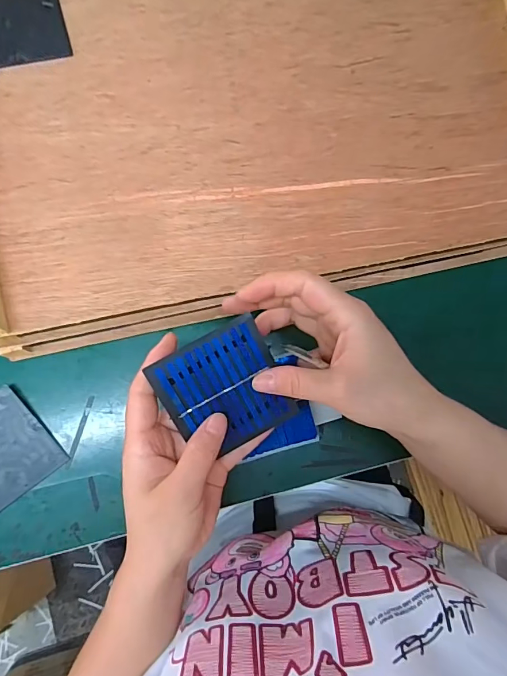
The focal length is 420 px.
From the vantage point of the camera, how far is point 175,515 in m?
0.249

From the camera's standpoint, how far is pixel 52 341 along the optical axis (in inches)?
13.01

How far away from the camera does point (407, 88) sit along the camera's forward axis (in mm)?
369

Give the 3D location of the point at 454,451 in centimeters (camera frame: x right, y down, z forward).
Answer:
(14.0, 8.0, 28.4)

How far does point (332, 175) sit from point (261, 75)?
0.322ft

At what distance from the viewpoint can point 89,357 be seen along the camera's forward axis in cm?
35.6

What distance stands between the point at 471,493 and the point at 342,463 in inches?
4.16

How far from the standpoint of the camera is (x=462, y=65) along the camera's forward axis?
376 millimetres

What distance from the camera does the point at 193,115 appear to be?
0.349 metres

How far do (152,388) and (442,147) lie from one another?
300 millimetres

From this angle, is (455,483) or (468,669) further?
(455,483)

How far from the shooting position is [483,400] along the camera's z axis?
412mm

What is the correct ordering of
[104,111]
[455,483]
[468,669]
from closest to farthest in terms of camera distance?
1. [468,669]
2. [455,483]
3. [104,111]

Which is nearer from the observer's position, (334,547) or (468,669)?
(468,669)

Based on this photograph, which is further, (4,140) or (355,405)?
(4,140)

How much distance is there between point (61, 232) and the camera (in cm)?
32.3

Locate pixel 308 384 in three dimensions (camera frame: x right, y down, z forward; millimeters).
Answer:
(35, 31, 264)

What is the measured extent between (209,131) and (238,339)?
0.573ft

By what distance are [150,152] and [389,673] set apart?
15.07 inches

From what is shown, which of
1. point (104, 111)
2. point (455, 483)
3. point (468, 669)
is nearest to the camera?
point (468, 669)

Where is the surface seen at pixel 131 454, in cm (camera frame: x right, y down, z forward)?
(-7.8, 7.6, 26.2)

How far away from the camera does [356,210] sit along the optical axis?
34.6cm

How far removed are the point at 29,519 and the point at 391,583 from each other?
0.289 metres
